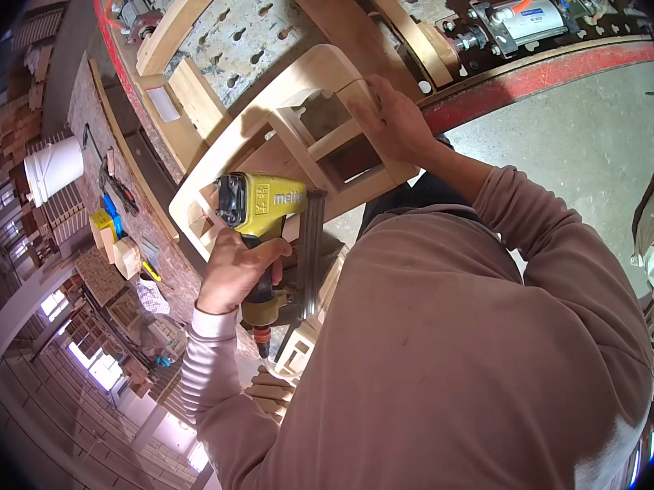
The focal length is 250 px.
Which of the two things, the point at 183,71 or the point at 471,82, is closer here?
the point at 471,82

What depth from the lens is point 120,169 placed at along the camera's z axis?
715 millimetres

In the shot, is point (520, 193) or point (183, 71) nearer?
point (520, 193)

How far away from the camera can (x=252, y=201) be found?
253mm

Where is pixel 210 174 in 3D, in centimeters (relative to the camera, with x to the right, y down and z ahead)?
(-23.3, -13.9, 45.1)

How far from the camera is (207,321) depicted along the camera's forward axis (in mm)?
272

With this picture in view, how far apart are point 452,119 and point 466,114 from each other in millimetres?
25

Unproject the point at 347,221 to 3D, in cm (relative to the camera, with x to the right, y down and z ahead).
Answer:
(11.4, -13.2, 138.8)

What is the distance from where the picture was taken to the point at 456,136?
961mm

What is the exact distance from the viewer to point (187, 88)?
0.491m

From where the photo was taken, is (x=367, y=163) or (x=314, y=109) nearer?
(x=367, y=163)

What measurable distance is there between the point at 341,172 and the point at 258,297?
0.248 m

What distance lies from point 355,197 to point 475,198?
0.592 ft

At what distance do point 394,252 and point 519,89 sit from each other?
324 mm

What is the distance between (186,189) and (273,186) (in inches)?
13.23

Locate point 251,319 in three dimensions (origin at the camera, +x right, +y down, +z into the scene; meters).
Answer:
(-0.104, 0.103, 0.326)

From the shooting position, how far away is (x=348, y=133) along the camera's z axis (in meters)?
0.322

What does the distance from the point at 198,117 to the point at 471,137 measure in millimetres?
1085

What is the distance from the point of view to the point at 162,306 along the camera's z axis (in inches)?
43.98

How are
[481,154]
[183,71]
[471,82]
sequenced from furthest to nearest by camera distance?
[481,154]
[183,71]
[471,82]

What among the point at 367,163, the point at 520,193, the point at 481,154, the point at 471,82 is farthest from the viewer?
the point at 481,154

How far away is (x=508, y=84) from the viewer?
0.242 metres

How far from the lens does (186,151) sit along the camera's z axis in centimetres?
55.3
